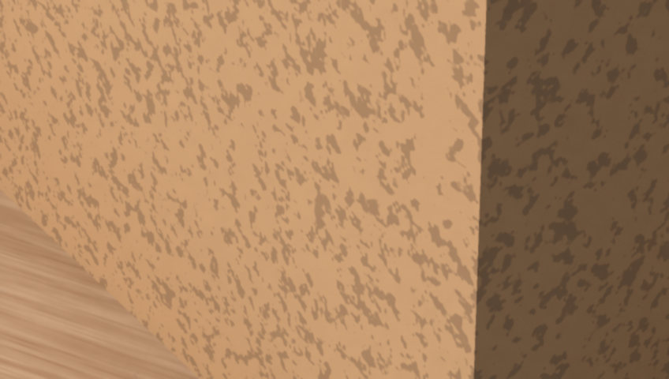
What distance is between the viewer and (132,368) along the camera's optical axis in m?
0.48

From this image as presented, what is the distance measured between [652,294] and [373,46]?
0.284ft

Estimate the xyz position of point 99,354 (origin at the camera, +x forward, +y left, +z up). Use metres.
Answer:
(0.490, 0.062, -0.044)

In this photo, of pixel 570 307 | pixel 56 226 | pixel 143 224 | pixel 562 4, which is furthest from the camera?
pixel 56 226

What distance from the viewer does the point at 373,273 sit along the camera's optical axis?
0.39 m

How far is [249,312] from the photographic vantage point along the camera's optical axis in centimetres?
44.2

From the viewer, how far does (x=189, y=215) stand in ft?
1.48

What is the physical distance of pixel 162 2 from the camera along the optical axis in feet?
1.38

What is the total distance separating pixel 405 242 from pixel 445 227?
0.02 meters

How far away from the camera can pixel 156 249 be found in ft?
1.56

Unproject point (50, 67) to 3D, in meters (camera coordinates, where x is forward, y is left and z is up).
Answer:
(0.489, 0.075, 0.032)

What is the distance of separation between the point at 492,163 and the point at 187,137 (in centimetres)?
11.5

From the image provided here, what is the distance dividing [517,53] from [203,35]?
0.332 ft

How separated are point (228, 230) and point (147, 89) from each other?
0.04 metres

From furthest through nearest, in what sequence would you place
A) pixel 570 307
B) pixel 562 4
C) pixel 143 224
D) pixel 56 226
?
pixel 56 226 > pixel 143 224 > pixel 570 307 > pixel 562 4

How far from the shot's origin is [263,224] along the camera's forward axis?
16.53 inches

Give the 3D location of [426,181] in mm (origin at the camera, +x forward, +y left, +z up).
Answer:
(357, -18, 1)

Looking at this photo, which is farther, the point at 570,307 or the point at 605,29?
the point at 570,307

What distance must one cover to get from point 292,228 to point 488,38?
0.322ft

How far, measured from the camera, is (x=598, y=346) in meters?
0.39

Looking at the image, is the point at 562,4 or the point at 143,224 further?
the point at 143,224

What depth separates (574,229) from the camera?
14.40 inches
